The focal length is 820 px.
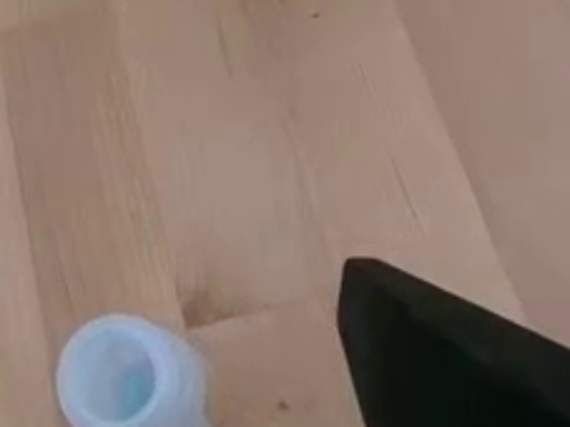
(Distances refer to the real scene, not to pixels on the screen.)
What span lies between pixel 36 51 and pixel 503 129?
163mm

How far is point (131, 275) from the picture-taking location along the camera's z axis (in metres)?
0.268

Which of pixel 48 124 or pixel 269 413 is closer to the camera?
pixel 269 413

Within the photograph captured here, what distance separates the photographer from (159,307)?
0.264 meters

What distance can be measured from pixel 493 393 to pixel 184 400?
13.4cm

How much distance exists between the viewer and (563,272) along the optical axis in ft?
0.848

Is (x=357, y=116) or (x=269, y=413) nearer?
(x=269, y=413)

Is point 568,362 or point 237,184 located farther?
point 237,184

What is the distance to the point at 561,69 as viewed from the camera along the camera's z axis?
275 mm

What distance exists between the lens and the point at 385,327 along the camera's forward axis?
10.1 cm

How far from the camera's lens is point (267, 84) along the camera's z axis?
283 mm

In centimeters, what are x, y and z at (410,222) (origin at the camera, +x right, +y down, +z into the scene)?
(3.6, 0.2, 26.5)

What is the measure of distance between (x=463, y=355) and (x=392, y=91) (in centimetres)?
19.9

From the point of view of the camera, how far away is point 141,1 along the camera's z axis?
0.974 ft

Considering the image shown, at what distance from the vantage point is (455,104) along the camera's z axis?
10.83 inches

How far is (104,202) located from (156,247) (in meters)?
0.025

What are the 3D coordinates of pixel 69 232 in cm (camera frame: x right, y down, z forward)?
(-7.4, 0.7, 27.3)

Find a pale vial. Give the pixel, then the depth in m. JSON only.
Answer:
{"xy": [126, 380], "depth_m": 0.201}
